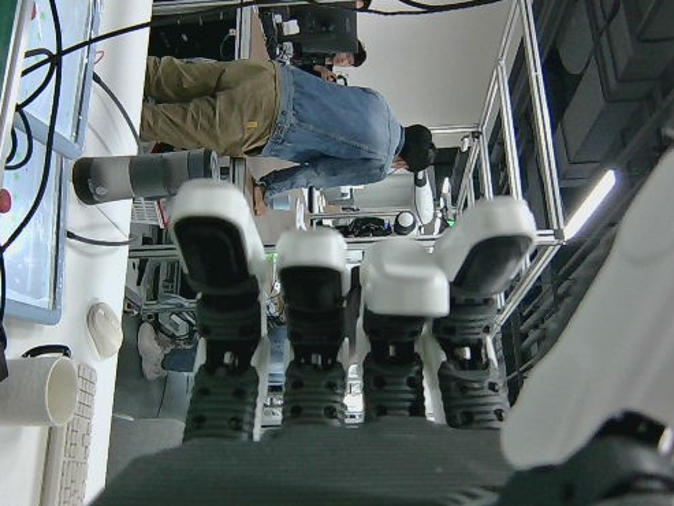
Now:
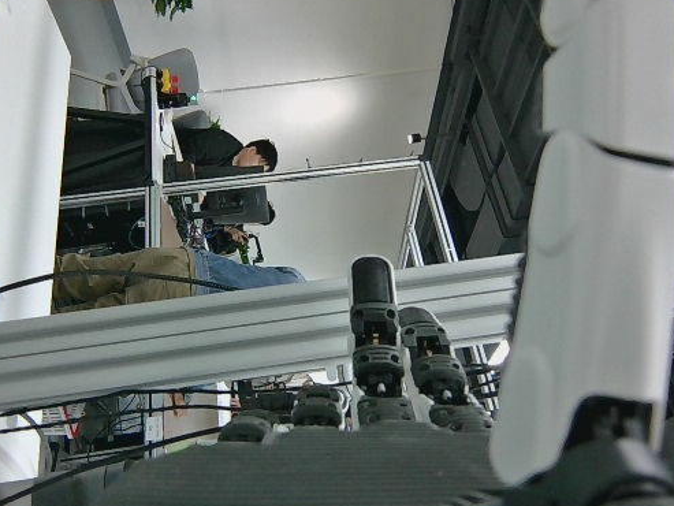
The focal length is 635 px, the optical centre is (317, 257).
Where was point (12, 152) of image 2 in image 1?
out of view
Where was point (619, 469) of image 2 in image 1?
on the gripper
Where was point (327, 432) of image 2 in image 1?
on the gripper
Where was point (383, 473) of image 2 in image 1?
on the gripper
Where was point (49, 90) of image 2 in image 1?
out of view
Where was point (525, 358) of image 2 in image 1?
on the gripper
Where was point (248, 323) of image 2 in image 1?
out of view
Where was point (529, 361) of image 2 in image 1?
on the gripper
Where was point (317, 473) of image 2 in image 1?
on the gripper
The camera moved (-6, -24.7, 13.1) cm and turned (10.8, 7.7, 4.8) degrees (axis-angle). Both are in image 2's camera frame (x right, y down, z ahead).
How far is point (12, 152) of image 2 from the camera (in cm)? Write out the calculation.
Match in image 1: out of view, so can't triangulate
Depth by eye ~ 116.3 cm
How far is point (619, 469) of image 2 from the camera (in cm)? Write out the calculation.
Match in image 1: it moves with the camera, so can't triangulate
Depth by eye ~ 9.4 cm
